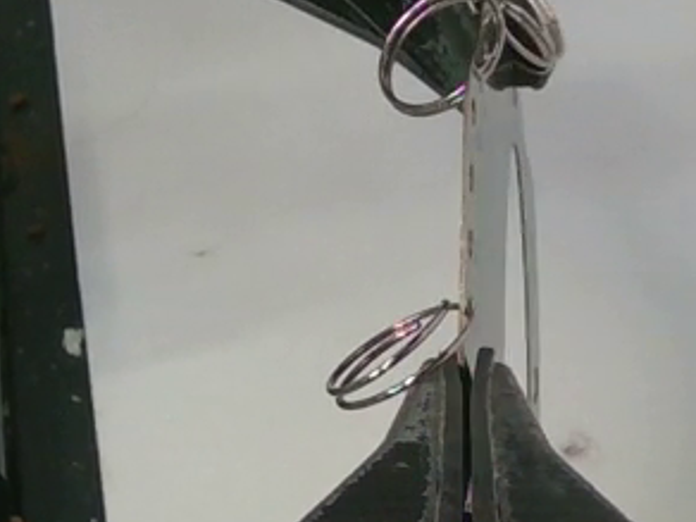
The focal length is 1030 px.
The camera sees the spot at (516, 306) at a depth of 16 inches.
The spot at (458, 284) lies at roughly 17 inches from the camera.
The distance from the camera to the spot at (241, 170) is 19 inches.
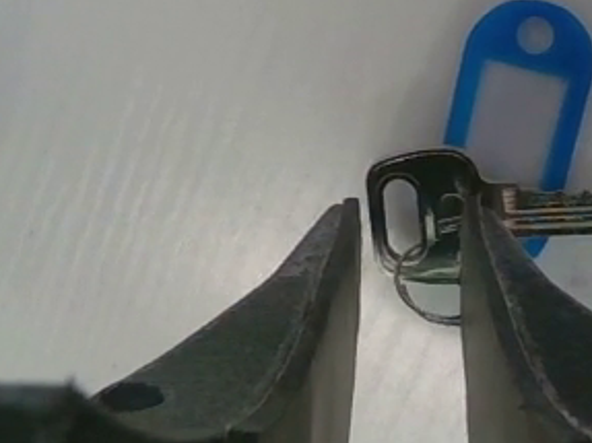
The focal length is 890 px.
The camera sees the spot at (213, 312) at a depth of 7 inches.
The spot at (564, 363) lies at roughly 3 inches from the camera.
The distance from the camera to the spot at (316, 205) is 7 inches.
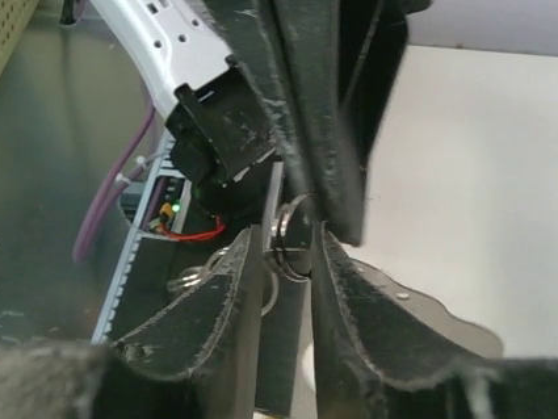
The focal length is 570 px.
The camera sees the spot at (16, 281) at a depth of 19 inches.
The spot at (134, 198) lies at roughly 21 inches from the camera.
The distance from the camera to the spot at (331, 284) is 4 inches.
